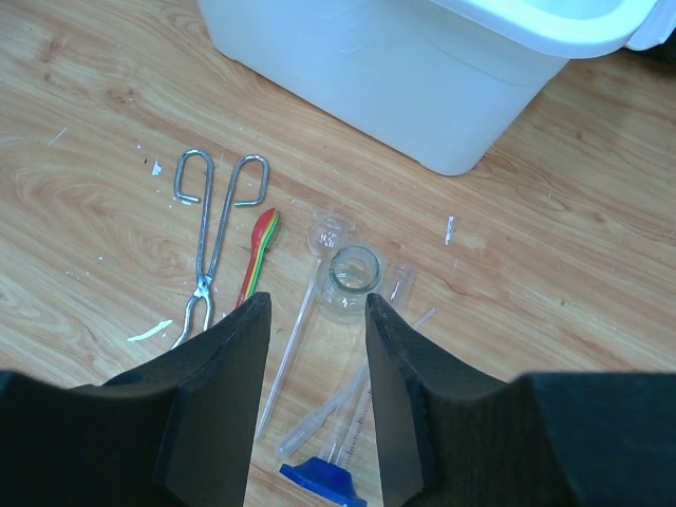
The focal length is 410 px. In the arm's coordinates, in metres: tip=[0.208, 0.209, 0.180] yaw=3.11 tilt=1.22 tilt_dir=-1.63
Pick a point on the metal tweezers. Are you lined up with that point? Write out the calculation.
Metal tweezers: pixel (204, 283)
Spot straight below the gripper: (314, 355)
Gap right in the image ≈ -0.086 m
Gap up in the image ≈ 0.053 m
Image right, in the arm's axes = (cos(yaw), sin(yaw)) = (cos(3.11), sin(3.11)) = (-1.000, 0.032)
Image up, in the arm's axes = (-sin(yaw), cos(yaw)) = (-0.032, -1.000)
Move = gap right * image right + gap up * image up = -0.086 * (-1.000, 0.032) + 0.053 * (-0.032, -1.000) = (0.084, -0.056) m
Target = tip + move = (0.208, 0.209) + (0.084, -0.056) = (0.292, 0.153) m
Length of the move = sqrt(0.084^2 + (-0.056)^2) = 0.101 m
Lined up (within 0.02 m)? 0.101 >= 0.02, so no
